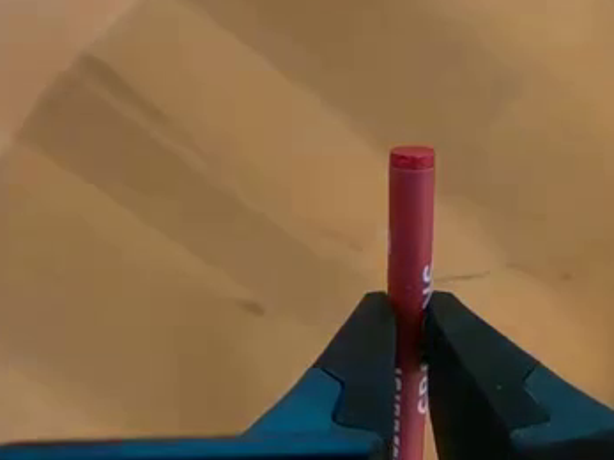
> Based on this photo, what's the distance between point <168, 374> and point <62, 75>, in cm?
6.9 cm
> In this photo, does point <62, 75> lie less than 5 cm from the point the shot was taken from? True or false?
false
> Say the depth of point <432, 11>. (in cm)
13.0 cm
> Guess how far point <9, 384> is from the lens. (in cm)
13.1 cm
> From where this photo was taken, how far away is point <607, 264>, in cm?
14.9 cm
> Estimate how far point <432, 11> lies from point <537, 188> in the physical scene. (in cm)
5.1 cm
